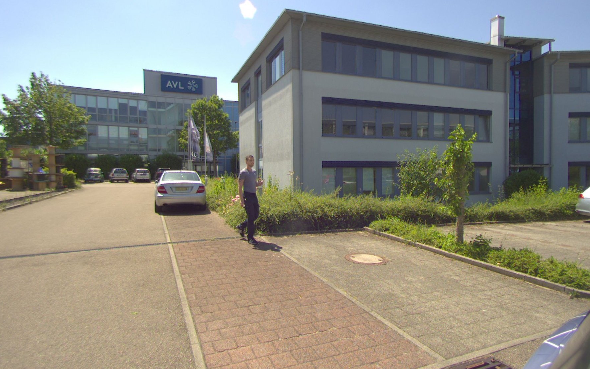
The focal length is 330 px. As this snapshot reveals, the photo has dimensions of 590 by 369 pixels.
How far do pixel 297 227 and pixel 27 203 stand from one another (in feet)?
43.6

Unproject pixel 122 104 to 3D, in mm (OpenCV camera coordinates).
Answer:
(-23167, -10291, 43723)

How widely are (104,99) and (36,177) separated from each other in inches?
974

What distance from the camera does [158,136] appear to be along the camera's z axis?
45.6 metres

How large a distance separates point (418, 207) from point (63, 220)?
10.4 metres

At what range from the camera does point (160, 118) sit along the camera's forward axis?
156ft

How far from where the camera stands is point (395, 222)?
26.3ft

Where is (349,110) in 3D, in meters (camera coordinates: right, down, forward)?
(2.92, -3.85, 17.73)

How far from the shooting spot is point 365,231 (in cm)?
815

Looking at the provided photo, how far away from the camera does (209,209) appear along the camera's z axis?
12056mm

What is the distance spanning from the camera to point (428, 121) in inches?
772

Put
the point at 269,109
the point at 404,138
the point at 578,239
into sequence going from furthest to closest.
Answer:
the point at 269,109, the point at 404,138, the point at 578,239

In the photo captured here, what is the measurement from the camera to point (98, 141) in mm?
42168

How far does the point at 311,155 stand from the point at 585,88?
19.9 metres

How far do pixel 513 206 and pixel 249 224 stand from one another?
9.64m

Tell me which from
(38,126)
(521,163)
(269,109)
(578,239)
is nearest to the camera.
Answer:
(578,239)

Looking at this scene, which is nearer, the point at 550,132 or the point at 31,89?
the point at 550,132

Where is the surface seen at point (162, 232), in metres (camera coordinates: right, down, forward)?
(-3.05, 1.07, 7.58)

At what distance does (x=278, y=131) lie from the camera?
18.6m

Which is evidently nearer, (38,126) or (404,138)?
(404,138)

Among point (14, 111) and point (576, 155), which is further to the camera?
point (14, 111)

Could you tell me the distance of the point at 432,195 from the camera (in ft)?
39.5

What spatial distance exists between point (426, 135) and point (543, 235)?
39.2ft
